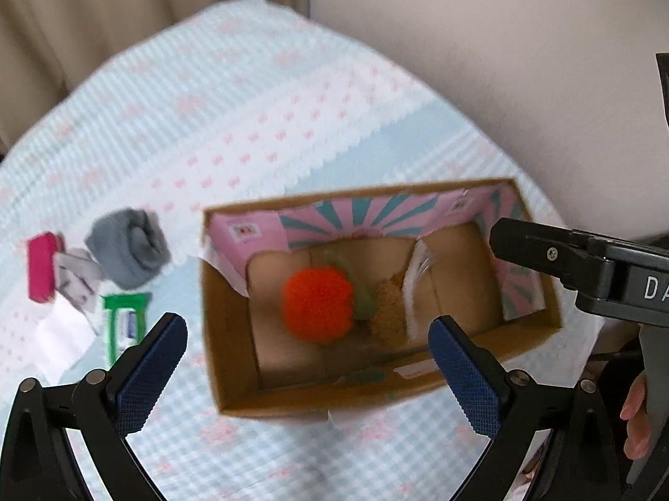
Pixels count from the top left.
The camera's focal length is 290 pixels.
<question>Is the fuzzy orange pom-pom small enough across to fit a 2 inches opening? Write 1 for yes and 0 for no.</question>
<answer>0</answer>
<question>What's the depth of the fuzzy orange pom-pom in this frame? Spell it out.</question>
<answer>Eleven inches</answer>
